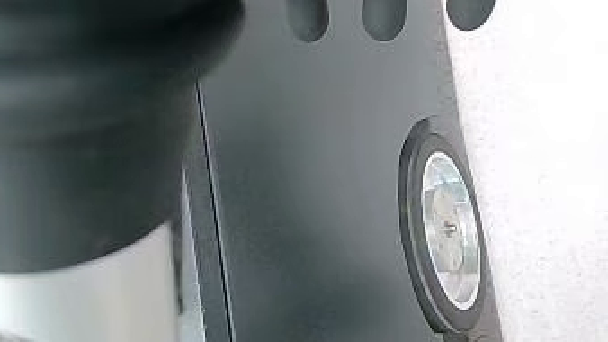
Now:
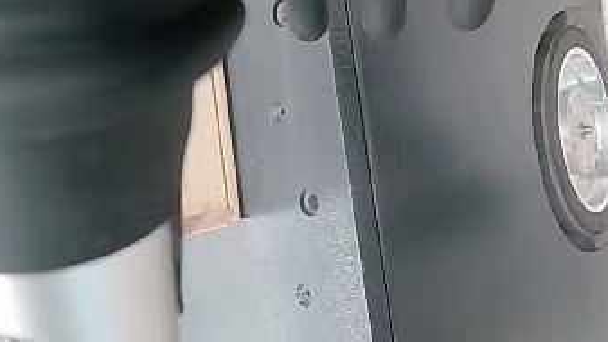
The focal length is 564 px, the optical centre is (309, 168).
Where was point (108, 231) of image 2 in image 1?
on the gripper
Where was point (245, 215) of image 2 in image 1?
hidden
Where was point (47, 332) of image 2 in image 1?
on the gripper
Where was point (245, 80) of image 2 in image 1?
hidden
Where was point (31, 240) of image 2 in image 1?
on the gripper
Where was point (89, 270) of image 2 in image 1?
on the gripper
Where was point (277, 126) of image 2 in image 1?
hidden
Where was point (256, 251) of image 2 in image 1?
out of view
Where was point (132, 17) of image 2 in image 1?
on the gripper
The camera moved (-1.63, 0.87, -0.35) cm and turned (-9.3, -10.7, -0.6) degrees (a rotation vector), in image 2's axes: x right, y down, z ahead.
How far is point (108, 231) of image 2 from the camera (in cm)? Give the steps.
In image 1: it moves with the camera, so can't triangulate
Depth ≈ 6.2 cm
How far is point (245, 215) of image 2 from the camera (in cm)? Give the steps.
In image 1: hidden, so can't triangulate
Depth ≈ 28.1 cm
